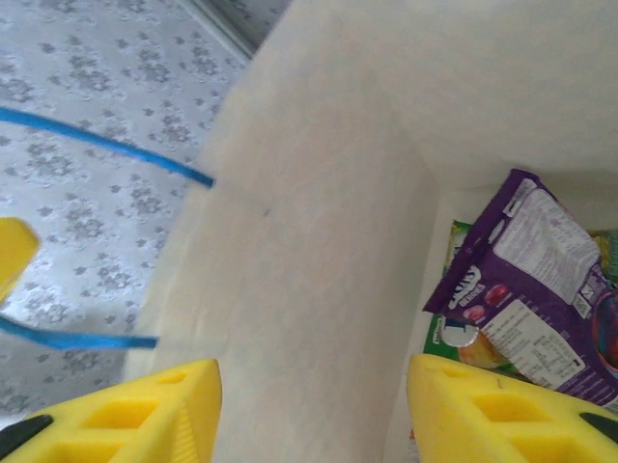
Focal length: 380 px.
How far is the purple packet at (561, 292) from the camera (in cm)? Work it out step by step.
Physical size: about 10.1 cm
Edges: (513, 366), (595, 243)
Size in pixels = sqrt((595 - 513)^2 + (366 - 243)^2) = 148 px
Depth = focal length * physical size / size in pixels = 380 * 10.1 / 148 = 25.9 cm
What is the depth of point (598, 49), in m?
0.150
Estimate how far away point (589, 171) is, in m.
0.259
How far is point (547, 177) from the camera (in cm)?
28.2
